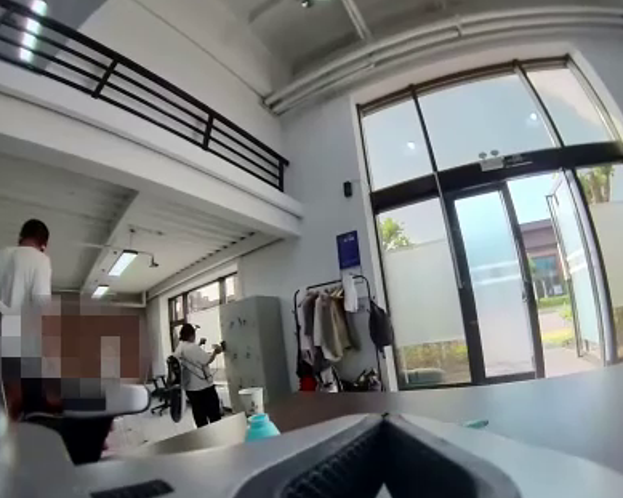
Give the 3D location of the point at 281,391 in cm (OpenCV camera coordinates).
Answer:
(-48.8, 183.7, 290.5)

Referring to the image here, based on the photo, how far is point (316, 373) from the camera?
96.67 inches

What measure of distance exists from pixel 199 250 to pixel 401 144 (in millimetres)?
3671

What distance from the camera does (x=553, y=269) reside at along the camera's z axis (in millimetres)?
1800

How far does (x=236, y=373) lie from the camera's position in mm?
3177

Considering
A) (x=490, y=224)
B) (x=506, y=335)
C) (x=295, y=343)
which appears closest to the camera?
(x=506, y=335)

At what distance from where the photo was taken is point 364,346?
246.2cm

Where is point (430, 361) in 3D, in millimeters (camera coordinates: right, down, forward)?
(1302, 1260, 2287)

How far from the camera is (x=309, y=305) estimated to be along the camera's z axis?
2616mm

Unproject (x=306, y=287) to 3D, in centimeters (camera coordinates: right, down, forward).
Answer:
(-6.8, 47.3, 303.8)

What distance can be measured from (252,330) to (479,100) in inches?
169.50

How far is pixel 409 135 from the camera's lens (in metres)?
3.099

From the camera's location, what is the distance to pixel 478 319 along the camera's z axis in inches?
81.10

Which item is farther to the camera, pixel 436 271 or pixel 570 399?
pixel 436 271

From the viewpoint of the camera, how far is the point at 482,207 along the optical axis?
230.2cm

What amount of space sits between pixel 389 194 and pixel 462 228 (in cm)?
102.2

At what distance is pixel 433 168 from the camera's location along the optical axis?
2.738 m

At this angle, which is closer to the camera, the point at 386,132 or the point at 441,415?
the point at 441,415

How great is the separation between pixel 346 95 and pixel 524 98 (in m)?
2.548

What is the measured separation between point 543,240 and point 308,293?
9.236ft

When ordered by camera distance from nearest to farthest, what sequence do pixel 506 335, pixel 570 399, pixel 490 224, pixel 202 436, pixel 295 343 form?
pixel 570 399, pixel 202 436, pixel 506 335, pixel 490 224, pixel 295 343

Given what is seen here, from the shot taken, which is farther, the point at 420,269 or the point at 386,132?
the point at 386,132

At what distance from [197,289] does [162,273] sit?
0.847 metres
